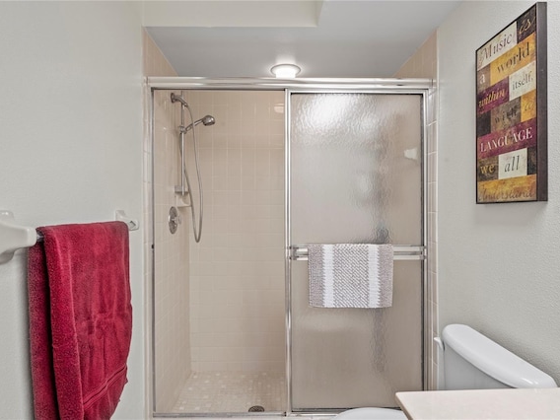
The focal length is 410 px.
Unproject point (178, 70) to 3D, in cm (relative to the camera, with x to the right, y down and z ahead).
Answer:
(-63, -87, 253)

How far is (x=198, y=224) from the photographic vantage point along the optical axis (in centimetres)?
293

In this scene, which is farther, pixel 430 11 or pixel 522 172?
pixel 430 11

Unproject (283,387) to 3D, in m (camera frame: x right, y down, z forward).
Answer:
(0.02, 1.18, 2.70)

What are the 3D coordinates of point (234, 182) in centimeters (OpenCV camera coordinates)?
(-33, -20, 294)

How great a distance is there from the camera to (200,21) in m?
1.89

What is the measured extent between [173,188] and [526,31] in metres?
1.89

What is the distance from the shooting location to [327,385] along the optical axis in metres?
2.01

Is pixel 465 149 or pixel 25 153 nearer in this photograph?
pixel 25 153

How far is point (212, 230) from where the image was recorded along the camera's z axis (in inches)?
117

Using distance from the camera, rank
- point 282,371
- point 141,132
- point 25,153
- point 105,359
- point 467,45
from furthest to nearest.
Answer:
1. point 282,371
2. point 141,132
3. point 467,45
4. point 105,359
5. point 25,153

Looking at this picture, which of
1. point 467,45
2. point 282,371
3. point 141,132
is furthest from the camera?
point 282,371

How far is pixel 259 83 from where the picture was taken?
1.97m

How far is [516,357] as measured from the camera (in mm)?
1198

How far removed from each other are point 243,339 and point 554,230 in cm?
232

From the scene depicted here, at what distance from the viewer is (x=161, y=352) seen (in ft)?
7.06

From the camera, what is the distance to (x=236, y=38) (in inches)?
80.5

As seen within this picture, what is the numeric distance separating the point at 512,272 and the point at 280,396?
69.3 inches

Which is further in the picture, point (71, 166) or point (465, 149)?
point (465, 149)

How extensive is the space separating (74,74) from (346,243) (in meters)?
1.34

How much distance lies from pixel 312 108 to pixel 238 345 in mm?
1854

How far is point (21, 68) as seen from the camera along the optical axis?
3.08 feet

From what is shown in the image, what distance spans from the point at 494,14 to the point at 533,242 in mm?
798
